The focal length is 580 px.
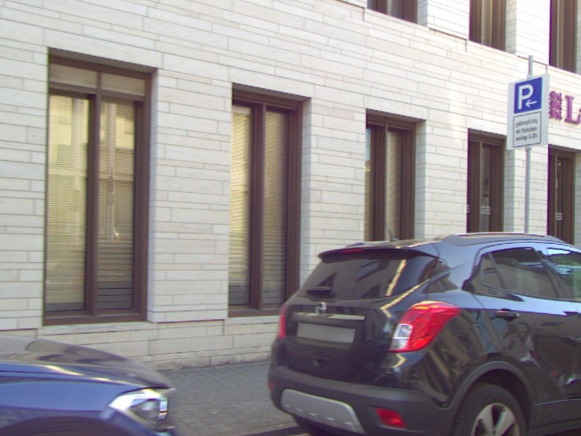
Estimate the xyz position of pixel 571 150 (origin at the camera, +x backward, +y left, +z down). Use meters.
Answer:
(-12.94, -5.82, -1.34)

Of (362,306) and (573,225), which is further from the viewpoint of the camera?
(573,225)

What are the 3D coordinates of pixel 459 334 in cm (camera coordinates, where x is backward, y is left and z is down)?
(-369, -104, 70)

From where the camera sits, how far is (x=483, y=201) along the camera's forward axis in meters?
11.6

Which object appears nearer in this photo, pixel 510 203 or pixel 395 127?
pixel 395 127

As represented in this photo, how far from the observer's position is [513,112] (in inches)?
330

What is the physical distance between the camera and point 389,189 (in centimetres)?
1035

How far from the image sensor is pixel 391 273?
12.5ft

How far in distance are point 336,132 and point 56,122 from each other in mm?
4045

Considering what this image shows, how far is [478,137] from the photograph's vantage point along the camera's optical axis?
36.9 feet

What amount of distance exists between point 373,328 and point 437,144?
22.3 feet

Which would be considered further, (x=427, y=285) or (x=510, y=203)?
(x=510, y=203)

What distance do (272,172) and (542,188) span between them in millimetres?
6148

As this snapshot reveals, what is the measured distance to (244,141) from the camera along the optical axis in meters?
8.33

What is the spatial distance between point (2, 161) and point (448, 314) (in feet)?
15.6

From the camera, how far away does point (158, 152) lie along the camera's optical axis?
700 centimetres

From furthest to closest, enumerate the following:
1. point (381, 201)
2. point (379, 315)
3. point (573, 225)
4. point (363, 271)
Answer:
point (573, 225)
point (381, 201)
point (363, 271)
point (379, 315)

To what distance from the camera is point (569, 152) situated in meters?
12.9

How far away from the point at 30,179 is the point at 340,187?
178 inches

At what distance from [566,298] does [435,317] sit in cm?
143

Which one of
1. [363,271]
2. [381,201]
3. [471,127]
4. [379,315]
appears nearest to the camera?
[379,315]

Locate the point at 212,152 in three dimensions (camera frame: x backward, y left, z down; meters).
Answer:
(-7.46, 1.02, -0.81)

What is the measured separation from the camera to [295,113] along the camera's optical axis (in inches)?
341
